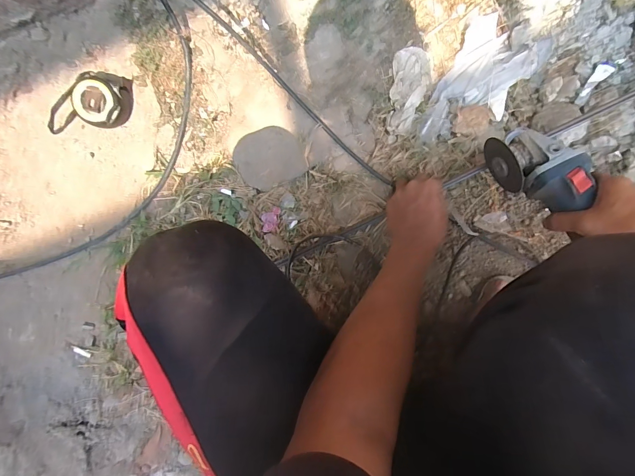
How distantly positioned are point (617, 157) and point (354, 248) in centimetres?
44.2

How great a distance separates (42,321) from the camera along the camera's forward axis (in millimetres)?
558

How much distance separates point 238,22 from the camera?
0.509 m

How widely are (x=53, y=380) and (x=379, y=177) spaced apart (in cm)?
65.9

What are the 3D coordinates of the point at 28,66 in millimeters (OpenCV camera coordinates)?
(-439, -262, 502)

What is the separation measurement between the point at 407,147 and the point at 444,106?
0.273 ft

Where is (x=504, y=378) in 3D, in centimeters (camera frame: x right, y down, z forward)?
(14.4, 10.8, 25.3)

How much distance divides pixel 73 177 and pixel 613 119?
0.880m

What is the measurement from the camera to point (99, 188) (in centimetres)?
54.2

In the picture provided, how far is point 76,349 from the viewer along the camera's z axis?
57.6 cm

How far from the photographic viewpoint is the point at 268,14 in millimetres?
505

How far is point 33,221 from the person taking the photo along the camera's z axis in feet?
1.798

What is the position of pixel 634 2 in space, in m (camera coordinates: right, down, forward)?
(0.482, -0.359, 0.502)

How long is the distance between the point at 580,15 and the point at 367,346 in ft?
2.023

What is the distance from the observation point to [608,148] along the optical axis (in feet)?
1.738

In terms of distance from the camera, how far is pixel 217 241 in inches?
10.62

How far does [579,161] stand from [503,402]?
0.320 meters

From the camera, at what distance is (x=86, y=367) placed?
58.5 cm
